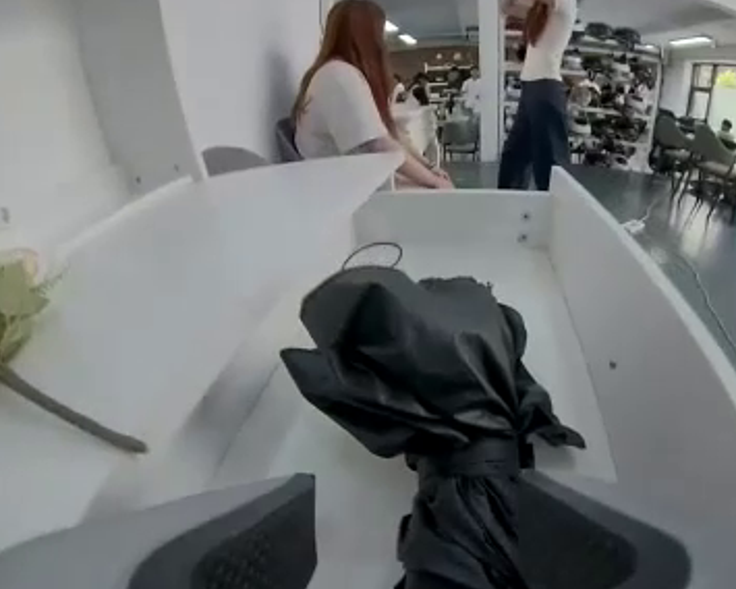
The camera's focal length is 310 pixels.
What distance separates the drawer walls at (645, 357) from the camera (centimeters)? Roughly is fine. around 14 centimetres
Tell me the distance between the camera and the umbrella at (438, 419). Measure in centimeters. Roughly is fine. around 12 centimetres
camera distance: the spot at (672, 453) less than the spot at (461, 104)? yes
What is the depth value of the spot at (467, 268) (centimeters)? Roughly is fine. around 39 centimetres
